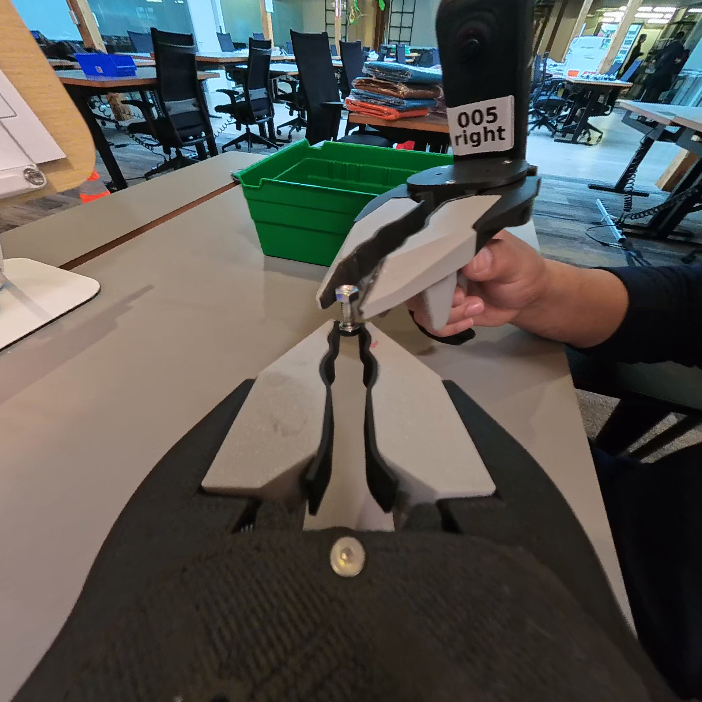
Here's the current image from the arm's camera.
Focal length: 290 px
Measured from the camera, the nut at 346,326 is 13.1 centimetres away.
The straight-line distance between the table at 189,304 and the hex bolt at 346,304 is 27.4 centimetres.
The image puts the table at 189,304 at a depth of 33.2 centimetres.
Of the surface at 516,98 and the hex bolt at 346,304, nearest the camera position is the hex bolt at 346,304.
